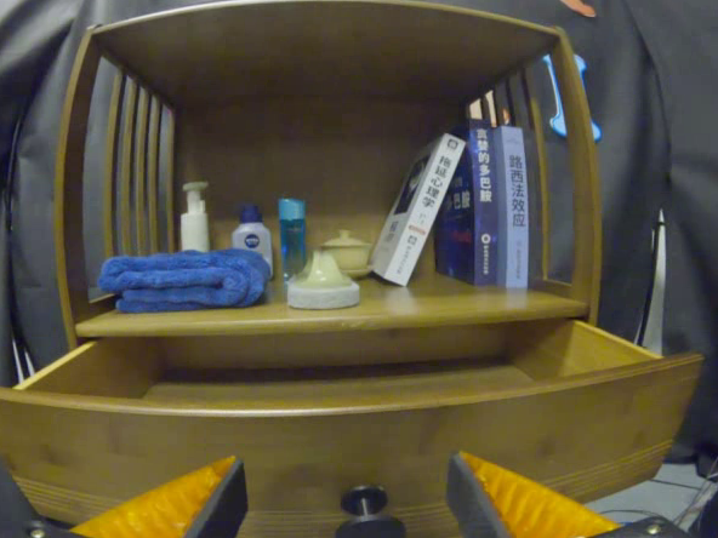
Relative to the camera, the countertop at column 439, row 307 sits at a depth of 39.2 cm.
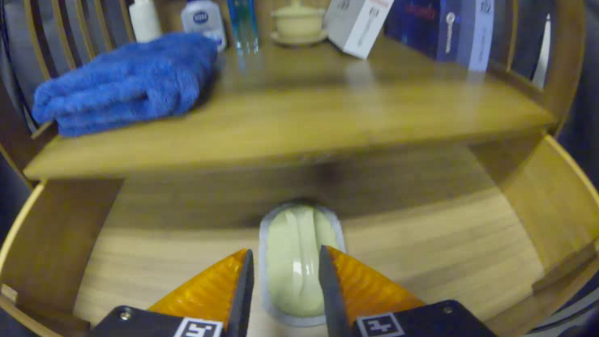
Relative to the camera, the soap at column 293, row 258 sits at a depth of 19.9 cm.
